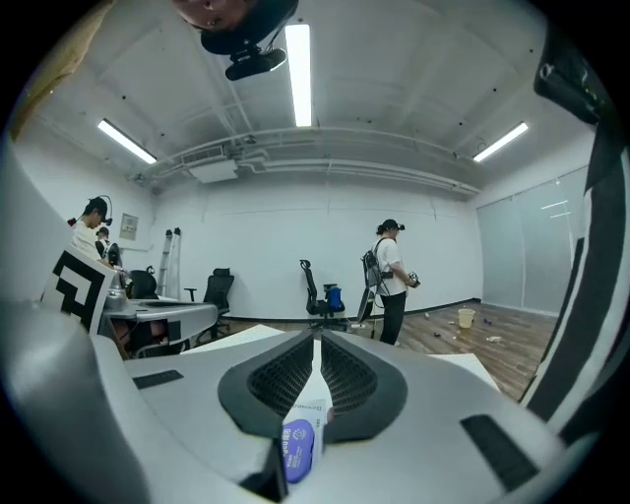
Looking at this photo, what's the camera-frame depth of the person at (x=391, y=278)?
About 1451mm from the camera.
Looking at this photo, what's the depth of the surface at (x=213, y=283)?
About 2114mm from the camera.
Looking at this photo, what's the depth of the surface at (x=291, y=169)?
About 2268mm from the camera.
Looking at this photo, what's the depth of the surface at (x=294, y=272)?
About 2533mm from the camera.
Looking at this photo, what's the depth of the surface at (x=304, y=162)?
About 2157mm from the camera.
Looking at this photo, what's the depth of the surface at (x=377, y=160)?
About 2618mm from the camera.
